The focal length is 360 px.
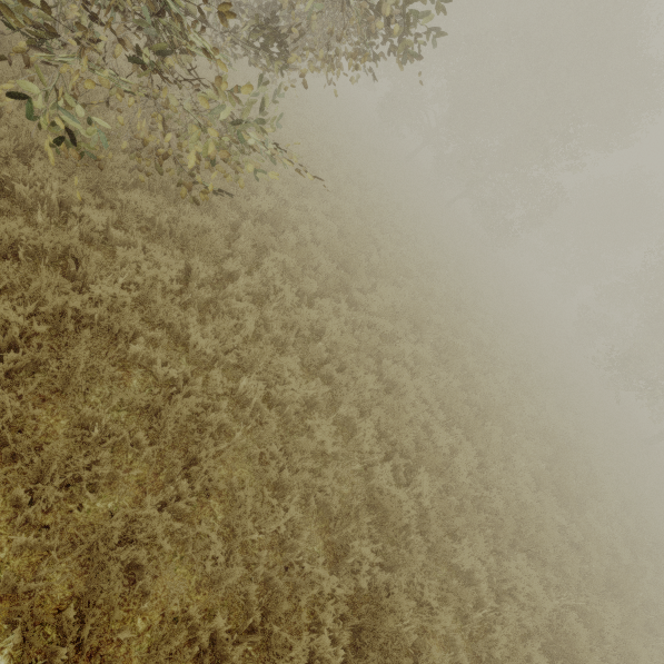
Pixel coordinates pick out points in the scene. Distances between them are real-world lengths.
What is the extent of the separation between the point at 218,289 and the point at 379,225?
9.47 metres

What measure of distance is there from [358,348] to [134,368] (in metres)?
4.27

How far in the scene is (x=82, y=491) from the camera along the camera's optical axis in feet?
10.9

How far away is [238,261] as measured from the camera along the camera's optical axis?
6520 millimetres

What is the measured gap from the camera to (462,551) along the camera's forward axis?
591 centimetres

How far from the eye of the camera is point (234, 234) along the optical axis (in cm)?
760

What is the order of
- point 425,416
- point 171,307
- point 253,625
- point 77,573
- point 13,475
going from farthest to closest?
point 425,416, point 171,307, point 253,625, point 77,573, point 13,475

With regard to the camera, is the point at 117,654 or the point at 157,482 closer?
the point at 117,654

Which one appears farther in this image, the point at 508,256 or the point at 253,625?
the point at 508,256

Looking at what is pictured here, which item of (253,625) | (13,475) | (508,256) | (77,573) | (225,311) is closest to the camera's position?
(13,475)

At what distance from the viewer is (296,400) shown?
5.73 m

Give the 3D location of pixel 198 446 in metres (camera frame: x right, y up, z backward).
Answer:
(-1.58, -1.35, -4.23)

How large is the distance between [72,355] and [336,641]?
408 cm

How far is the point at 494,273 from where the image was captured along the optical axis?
77.8ft

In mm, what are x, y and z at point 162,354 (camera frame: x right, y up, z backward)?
(-2121, -274, -4442)

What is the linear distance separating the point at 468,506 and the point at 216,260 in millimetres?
6467

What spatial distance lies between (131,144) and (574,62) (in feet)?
73.7

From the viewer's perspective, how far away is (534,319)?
22545 mm

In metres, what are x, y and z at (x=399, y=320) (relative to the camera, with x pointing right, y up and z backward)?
(1.84, 0.31, -9.70)

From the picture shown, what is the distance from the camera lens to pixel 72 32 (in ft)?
12.3

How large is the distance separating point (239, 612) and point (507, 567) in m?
4.74

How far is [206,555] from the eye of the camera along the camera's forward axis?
3.76 metres

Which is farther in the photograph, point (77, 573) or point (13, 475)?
point (77, 573)
